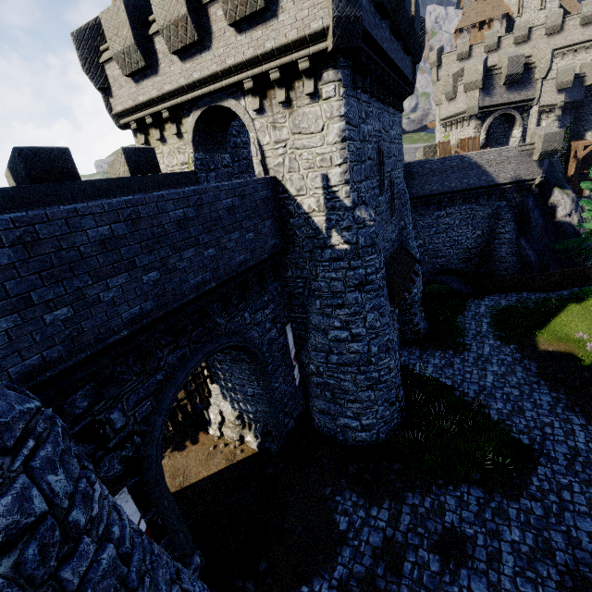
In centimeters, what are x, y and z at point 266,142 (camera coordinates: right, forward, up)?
(-102, 1037, 536)

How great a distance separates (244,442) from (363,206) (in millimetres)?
11748

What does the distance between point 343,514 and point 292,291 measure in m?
8.23

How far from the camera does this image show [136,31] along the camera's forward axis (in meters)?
10.1

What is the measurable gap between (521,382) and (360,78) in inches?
594

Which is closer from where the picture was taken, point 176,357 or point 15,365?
point 15,365

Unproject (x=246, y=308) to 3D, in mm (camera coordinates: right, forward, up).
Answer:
(-1740, 10406, -439)

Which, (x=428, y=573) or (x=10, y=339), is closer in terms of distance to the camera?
(x=10, y=339)

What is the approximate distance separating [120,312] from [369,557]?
392 inches

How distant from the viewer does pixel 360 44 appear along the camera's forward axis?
809 cm

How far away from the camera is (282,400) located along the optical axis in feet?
42.7

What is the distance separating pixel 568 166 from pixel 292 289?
46481 mm

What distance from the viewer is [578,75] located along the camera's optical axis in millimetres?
32500

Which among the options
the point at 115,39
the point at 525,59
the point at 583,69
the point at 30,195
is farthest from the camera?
the point at 583,69

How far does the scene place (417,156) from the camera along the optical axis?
27000 millimetres

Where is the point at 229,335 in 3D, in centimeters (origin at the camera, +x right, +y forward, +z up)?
(-214, 959, -127)

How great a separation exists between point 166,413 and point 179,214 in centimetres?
496

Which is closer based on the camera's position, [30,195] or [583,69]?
[30,195]

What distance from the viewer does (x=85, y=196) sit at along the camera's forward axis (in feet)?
28.2

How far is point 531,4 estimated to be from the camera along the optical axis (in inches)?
1656

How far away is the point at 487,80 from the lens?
2405cm

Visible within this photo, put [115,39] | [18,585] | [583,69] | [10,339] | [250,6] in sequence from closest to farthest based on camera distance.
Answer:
[18,585], [10,339], [250,6], [115,39], [583,69]

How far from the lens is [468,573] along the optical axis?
8.26 meters
